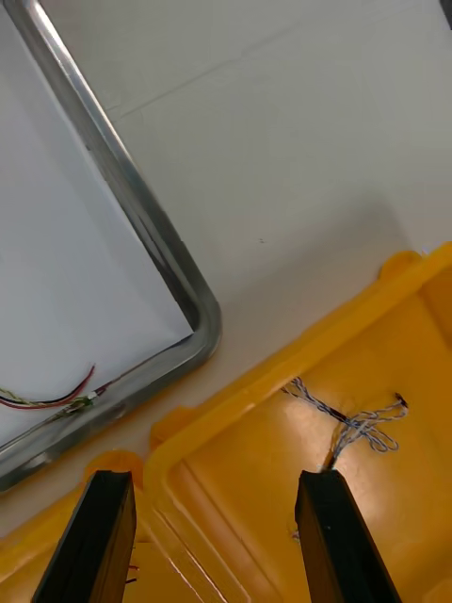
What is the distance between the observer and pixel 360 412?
0.341m

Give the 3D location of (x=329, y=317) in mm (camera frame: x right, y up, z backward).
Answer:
(99, -14, -330)

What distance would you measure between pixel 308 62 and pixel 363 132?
0.250 ft

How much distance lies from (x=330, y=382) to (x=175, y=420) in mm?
142

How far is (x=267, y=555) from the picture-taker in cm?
33.2

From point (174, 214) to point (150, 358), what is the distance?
0.385 ft

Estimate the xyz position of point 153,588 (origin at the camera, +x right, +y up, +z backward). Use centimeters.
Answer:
(-5.4, -24.4, -31.3)

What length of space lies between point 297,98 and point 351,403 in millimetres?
273

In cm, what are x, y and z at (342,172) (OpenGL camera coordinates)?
(10.9, 11.3, -32.6)

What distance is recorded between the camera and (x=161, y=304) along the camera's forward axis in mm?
300

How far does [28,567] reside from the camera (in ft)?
0.958

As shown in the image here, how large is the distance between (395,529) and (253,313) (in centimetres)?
25.8

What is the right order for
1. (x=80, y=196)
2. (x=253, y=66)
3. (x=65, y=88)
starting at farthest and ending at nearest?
(x=253, y=66) → (x=80, y=196) → (x=65, y=88)

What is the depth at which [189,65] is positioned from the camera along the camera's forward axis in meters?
0.294

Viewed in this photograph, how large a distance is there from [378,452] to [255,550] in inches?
5.64

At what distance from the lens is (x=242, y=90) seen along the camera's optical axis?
30.4 cm

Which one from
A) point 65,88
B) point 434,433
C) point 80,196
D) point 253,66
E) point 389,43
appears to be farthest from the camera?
point 434,433

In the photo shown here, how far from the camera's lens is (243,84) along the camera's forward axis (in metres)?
0.304

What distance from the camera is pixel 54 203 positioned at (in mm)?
279

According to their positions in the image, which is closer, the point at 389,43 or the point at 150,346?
the point at 150,346

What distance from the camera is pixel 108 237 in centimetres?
28.9

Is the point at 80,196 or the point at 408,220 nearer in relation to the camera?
the point at 80,196

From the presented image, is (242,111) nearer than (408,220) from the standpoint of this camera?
Yes
